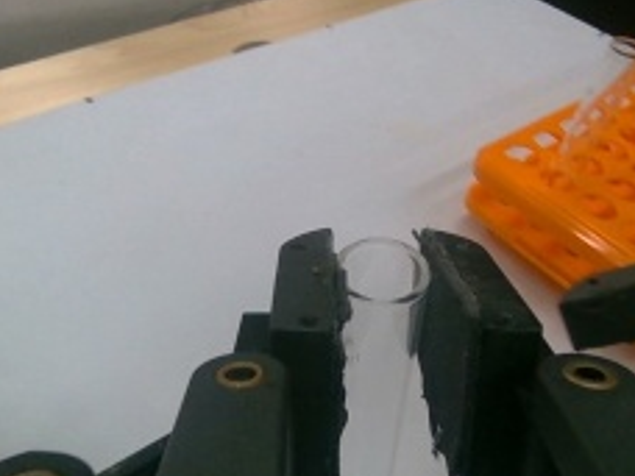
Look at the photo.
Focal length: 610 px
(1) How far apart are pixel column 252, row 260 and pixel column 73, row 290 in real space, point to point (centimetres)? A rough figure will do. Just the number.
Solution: 9
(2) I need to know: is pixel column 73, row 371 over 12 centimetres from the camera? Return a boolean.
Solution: True
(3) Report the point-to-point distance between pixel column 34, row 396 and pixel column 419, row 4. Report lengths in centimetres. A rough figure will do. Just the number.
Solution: 44
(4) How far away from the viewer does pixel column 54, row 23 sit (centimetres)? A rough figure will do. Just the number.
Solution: 186
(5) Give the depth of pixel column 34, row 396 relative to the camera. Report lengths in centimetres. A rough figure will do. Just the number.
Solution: 24
